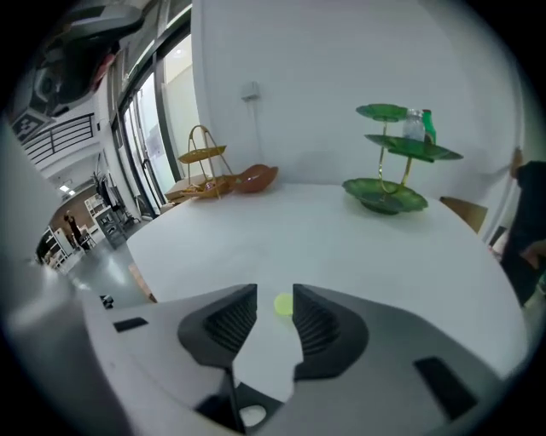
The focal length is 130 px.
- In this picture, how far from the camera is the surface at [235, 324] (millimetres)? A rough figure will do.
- 68 mm
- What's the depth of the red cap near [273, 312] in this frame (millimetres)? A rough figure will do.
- not in this picture
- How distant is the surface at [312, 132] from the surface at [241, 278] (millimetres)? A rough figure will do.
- 653 mm
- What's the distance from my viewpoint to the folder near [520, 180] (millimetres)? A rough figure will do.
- folder not found
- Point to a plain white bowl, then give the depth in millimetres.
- can't see any plain white bowl
